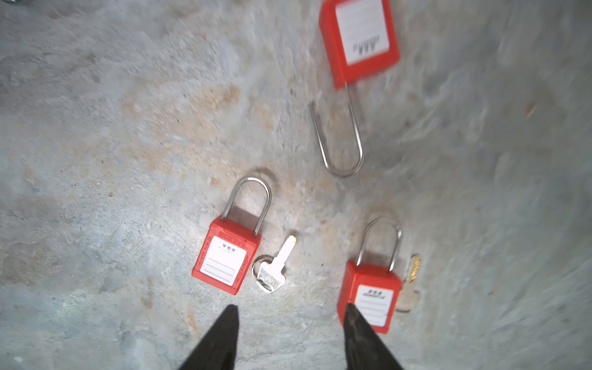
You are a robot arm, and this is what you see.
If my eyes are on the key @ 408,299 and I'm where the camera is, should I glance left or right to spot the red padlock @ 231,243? left
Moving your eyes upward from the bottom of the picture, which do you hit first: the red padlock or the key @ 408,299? the key
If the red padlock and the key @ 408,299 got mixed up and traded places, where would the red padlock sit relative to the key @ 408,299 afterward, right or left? right
